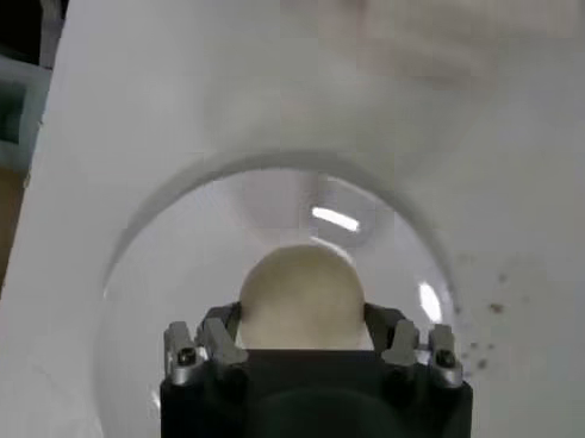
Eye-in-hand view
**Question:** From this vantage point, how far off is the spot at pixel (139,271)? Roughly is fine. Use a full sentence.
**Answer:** From the lens, the spot at pixel (139,271) is about 32cm away.

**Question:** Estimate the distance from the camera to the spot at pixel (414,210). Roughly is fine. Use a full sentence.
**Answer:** The scene depth at the spot at pixel (414,210) is 37cm.

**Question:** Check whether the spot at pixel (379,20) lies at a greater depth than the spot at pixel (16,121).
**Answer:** no

